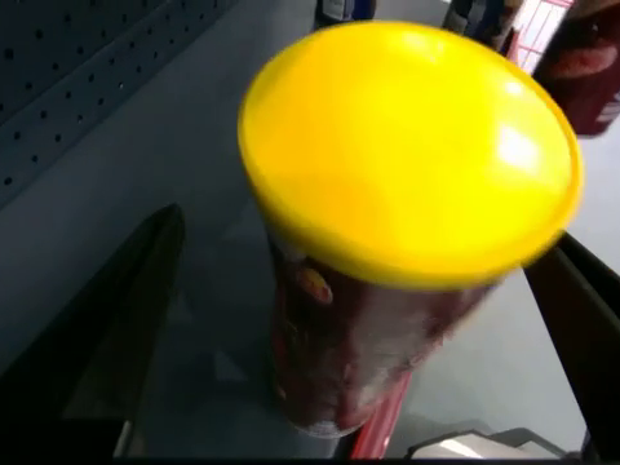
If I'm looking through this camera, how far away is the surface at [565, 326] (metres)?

0.098

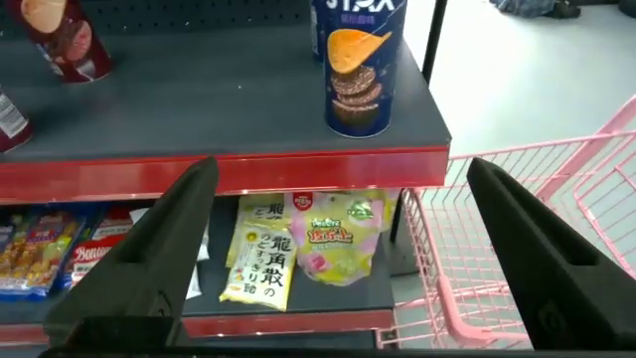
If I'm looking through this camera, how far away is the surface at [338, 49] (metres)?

0.261

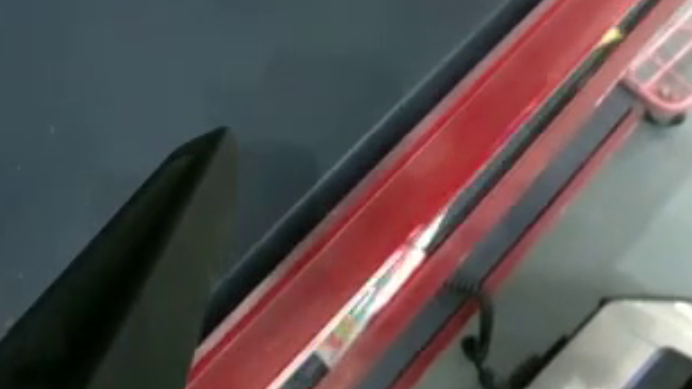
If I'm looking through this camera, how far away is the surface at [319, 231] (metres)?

0.248

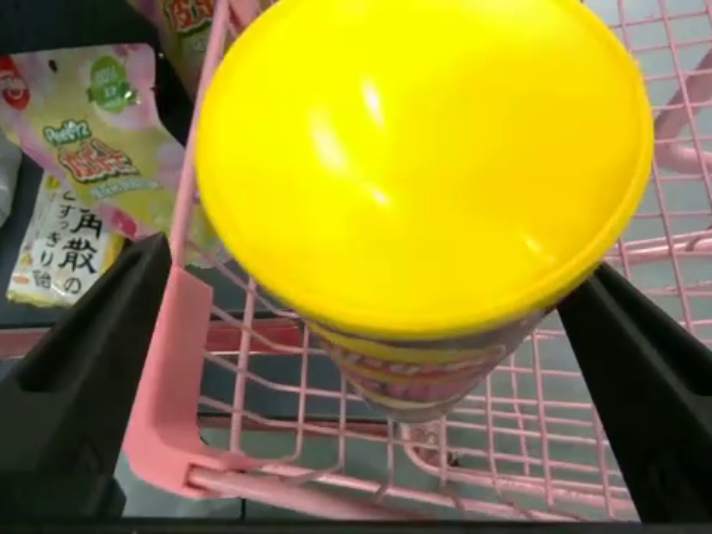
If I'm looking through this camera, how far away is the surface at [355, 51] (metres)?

0.085

